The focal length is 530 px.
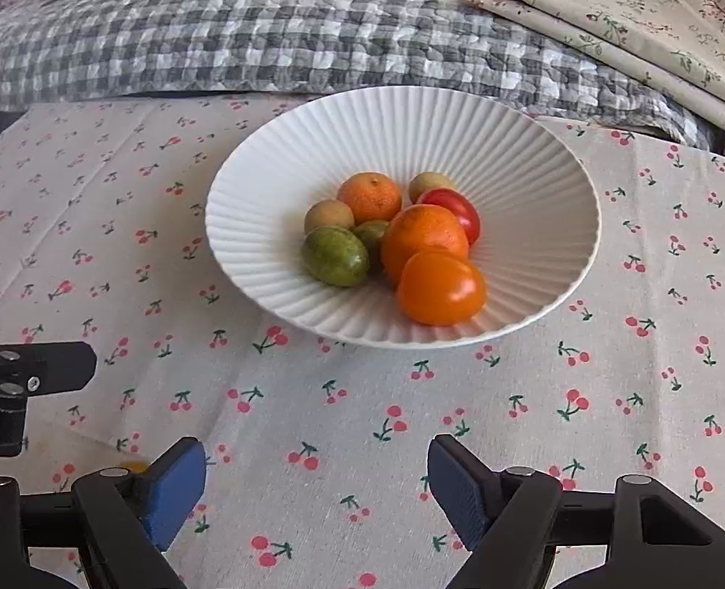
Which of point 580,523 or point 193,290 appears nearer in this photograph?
point 580,523

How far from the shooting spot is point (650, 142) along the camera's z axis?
33.7 centimetres

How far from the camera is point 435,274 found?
0.728 feet

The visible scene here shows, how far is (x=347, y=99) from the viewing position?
34.8cm

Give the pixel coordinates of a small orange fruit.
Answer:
[134,466]

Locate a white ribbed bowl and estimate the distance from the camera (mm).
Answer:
(287, 159), 325 mm

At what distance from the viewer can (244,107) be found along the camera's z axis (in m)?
0.421

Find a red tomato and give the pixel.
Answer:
[455, 210]

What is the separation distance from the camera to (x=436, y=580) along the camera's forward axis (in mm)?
189

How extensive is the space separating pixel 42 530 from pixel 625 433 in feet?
0.777

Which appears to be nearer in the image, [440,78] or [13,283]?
[13,283]

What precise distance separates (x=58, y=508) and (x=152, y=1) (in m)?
0.550

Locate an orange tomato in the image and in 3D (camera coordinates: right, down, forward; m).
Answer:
(440, 287), at (0.033, -0.003, 0.221)

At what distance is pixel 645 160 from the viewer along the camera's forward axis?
33.4 centimetres

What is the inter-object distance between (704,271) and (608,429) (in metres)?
0.138

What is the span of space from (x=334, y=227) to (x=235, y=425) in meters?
0.107

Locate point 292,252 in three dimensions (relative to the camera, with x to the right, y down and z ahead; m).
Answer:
(-0.037, -0.022, 0.283)

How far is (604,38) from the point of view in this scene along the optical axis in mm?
372

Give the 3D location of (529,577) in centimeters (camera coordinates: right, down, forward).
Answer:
(2.3, 3.7, 6.2)

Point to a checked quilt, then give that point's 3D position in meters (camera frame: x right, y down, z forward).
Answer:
(281, 10), at (-0.068, -0.257, 0.430)

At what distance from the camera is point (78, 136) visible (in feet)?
1.405

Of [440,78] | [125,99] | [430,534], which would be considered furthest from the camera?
[125,99]

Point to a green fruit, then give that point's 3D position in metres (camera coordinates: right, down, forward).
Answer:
[336, 256], at (-0.012, -0.018, 0.253)
